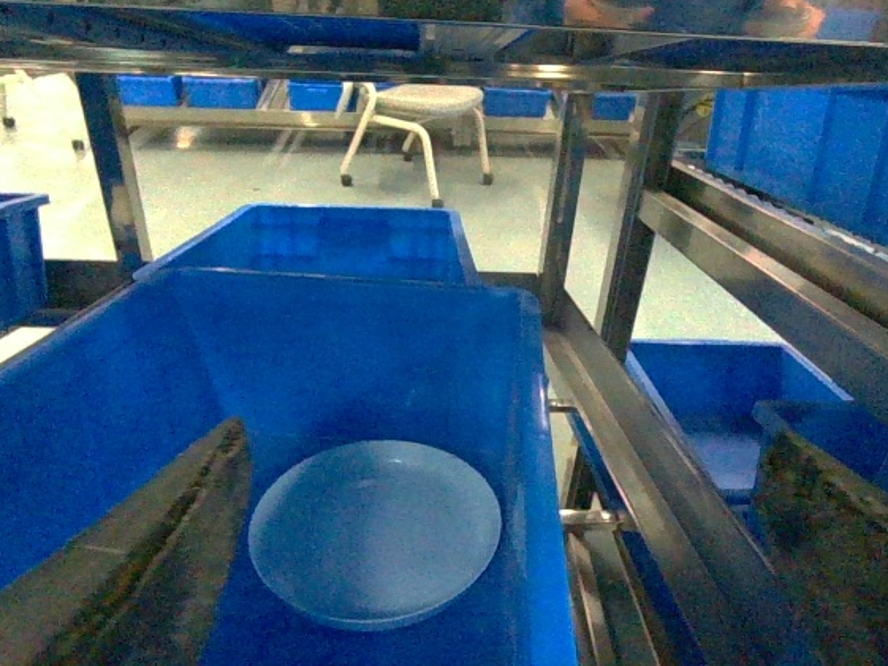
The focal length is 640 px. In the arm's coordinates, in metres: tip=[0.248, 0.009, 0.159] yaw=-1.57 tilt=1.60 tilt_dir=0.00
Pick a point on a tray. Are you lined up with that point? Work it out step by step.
Tray: at (375, 532)
Where the gripper would land if lowered straight down: below the image
Offset right in the image ≈ -0.061 m
Offset up in the image ≈ 0.263 m
Image right, in the arm's axes = (cos(yaw), sin(yaw)) = (cos(-1.57), sin(-1.57)) = (0.001, -1.000)
Image up, in the arm's axes = (-sin(yaw), cos(yaw)) = (1.000, 0.001)
Move = offset right · image right + offset up · image up = -0.061 · (0.001, -1.000) + 0.263 · (1.000, 0.001) = (0.263, 0.061) m
New position = tip + move = (0.248, 0.009) + (0.263, 0.061) = (0.511, 0.070) m
Length of the move = √(0.263² + 0.061²) = 0.270 m
Lined up (within 0.02 m)? 0.270 ≥ 0.02, so no
